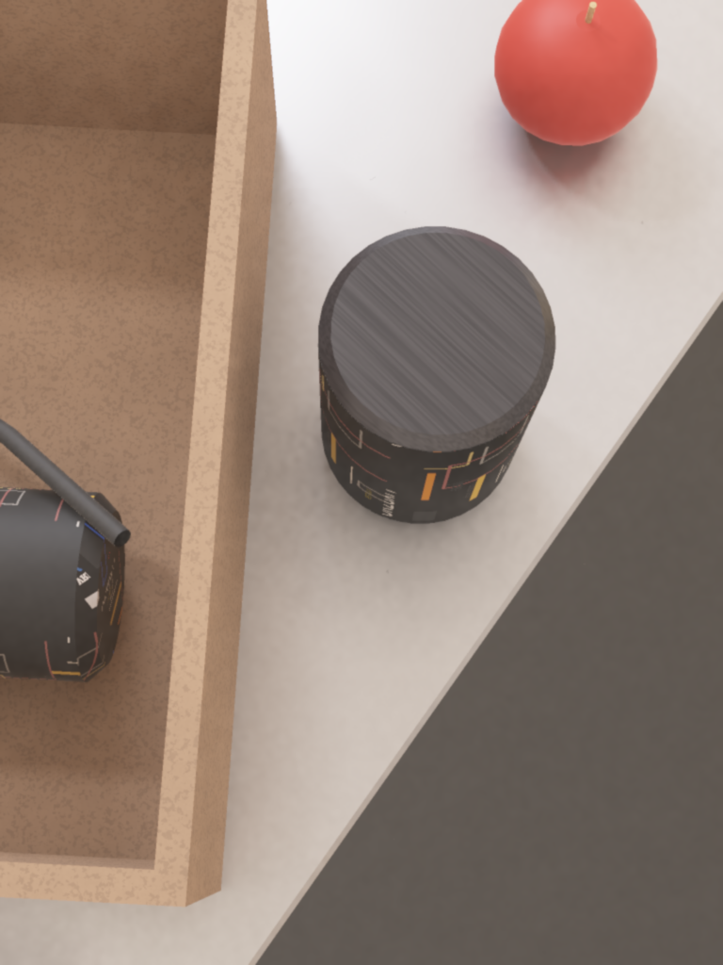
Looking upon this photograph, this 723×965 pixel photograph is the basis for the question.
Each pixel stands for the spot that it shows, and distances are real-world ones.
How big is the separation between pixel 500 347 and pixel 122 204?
198 millimetres

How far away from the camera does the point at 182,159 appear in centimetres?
56.1

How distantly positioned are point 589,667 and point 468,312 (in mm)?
973

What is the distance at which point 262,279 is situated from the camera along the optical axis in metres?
0.533

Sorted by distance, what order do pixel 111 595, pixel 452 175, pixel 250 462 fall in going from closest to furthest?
pixel 111 595 < pixel 250 462 < pixel 452 175

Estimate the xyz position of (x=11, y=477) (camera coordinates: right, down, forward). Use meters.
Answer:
(-0.132, -0.002, 0.527)

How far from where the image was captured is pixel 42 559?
0.454 m

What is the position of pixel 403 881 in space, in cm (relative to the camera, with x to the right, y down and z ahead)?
(3.9, 37.2, 130.7)

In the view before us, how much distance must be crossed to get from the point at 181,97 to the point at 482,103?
4.88 inches

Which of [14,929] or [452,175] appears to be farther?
[452,175]

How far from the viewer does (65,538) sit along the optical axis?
45.7 centimetres

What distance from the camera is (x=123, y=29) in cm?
49.2

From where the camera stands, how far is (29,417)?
20.99 inches

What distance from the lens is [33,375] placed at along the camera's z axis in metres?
0.537

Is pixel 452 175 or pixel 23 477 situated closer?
pixel 23 477

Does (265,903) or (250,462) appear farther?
(250,462)

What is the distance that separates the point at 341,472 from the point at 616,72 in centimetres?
18.0

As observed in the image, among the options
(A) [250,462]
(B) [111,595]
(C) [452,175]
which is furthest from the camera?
(C) [452,175]

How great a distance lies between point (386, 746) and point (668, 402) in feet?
3.225

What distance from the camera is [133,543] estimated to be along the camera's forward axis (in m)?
0.522

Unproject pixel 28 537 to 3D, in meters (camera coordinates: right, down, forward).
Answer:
(-0.108, 0.018, 0.457)

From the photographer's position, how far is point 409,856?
4.306 ft

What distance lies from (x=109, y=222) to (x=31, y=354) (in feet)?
0.202
